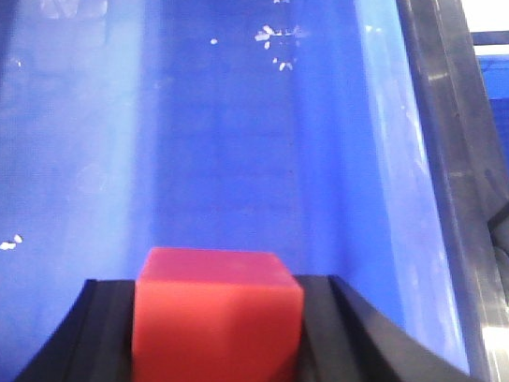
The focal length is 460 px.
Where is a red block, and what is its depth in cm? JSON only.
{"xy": [216, 334], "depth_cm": 9.1}
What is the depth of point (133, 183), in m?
0.355
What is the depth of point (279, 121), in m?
0.375
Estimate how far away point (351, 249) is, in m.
0.248
